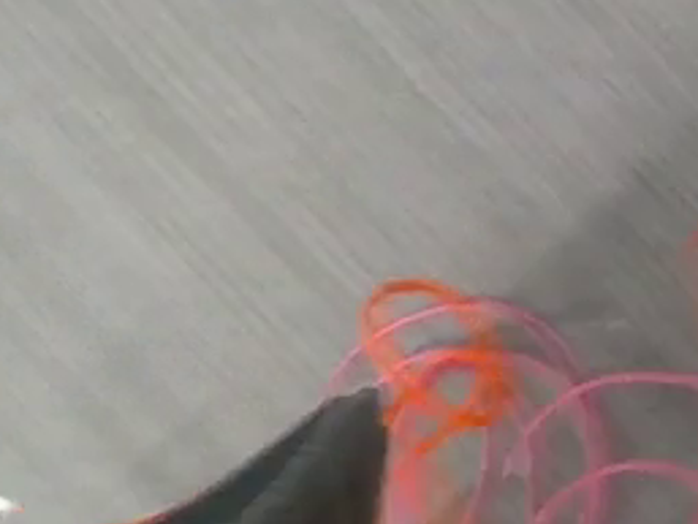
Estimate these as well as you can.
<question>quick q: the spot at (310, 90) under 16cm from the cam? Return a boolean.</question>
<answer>false</answer>
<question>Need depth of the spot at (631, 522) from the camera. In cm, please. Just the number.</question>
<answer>20.7</answer>
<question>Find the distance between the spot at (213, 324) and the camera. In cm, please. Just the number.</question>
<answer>23.0</answer>
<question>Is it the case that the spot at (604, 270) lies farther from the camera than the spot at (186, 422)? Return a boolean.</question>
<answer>false</answer>
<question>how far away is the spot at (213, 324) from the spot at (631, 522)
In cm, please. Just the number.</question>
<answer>8.6</answer>
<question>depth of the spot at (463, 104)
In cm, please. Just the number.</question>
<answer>20.6</answer>
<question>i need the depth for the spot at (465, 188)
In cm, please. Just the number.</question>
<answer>20.8</answer>
